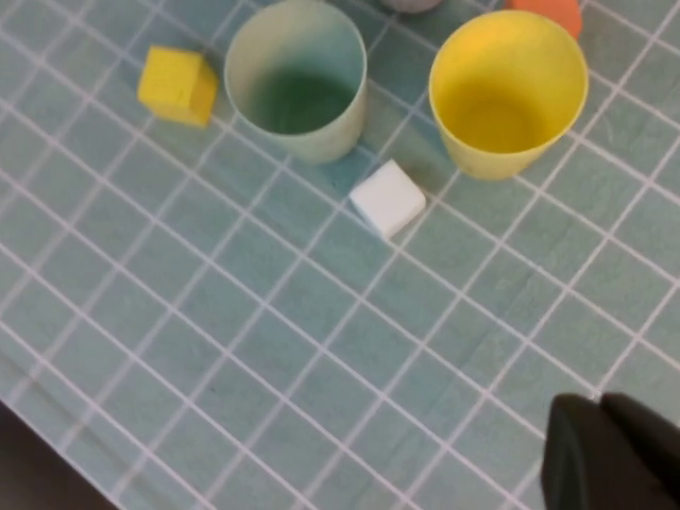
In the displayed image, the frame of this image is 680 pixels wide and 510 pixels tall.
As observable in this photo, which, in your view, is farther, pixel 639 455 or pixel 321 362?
pixel 321 362

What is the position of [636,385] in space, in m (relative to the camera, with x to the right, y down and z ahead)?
(0.186, 0.074, 0.395)

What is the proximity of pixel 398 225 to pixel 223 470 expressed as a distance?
0.194 m

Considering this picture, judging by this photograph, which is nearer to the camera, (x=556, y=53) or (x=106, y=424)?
(x=556, y=53)

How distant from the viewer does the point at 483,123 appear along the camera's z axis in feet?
1.384

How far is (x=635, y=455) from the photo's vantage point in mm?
90

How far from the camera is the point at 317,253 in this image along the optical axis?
429 millimetres

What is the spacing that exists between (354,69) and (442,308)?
15.9 centimetres

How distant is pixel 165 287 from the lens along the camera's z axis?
0.440 m

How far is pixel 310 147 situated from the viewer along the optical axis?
371mm

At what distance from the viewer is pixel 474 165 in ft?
1.223

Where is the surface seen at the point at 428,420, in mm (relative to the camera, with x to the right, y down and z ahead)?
(61, 99, 406)

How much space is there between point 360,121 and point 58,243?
0.230 meters

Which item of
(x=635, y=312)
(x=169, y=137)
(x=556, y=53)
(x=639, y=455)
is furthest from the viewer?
(x=169, y=137)

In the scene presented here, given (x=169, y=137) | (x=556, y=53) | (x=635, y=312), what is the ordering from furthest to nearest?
1. (x=169, y=137)
2. (x=635, y=312)
3. (x=556, y=53)

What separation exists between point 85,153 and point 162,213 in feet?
0.242

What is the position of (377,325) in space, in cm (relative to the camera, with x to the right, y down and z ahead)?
(3.0, 4.0, 41.7)

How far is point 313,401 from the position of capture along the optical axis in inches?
16.38

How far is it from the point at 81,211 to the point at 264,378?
17.7 centimetres

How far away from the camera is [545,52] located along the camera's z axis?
0.359m

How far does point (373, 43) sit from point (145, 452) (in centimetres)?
31.7

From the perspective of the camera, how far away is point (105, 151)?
18.13 inches
